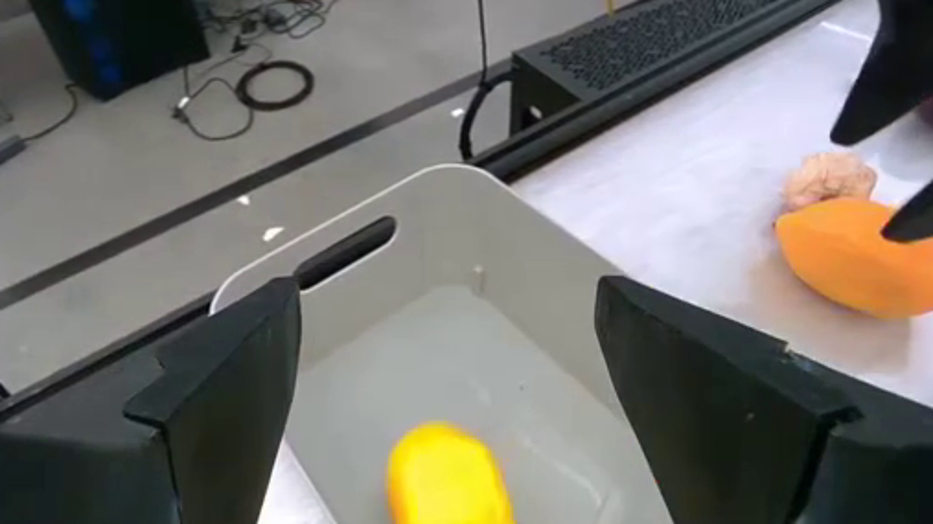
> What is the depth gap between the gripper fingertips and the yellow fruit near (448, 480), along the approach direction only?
About 7.5 cm, forward only.
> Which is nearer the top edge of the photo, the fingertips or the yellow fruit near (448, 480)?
The fingertips are closer to the top edge than the yellow fruit near (448, 480).
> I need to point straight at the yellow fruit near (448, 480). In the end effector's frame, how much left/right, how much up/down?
Go 1.0 cm right and 11.3 cm down.
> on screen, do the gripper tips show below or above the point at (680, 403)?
The gripper tips appear above the point at (680, 403) in the image.
